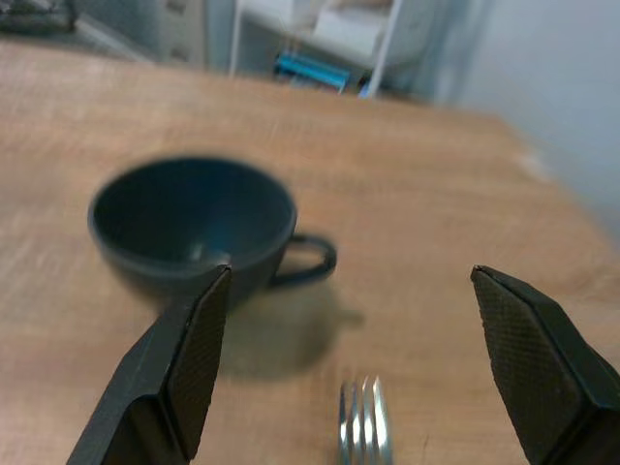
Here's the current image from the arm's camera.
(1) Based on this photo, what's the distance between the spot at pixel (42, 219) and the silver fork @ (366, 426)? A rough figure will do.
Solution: I'd say 248 mm.
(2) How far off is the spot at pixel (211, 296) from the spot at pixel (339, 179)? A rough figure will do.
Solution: Close to 284 mm.
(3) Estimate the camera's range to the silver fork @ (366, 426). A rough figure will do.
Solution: Roughly 186 mm from the viewpoint.
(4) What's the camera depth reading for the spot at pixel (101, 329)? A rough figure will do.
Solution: Approximately 207 mm.
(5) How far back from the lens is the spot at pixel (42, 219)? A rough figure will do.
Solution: Roughly 267 mm from the viewpoint.
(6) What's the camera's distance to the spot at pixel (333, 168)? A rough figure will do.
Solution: Maybe 377 mm.
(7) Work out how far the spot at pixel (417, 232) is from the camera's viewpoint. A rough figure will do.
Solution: The depth is 314 mm.
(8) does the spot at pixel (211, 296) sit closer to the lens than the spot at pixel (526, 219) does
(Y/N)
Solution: Y.
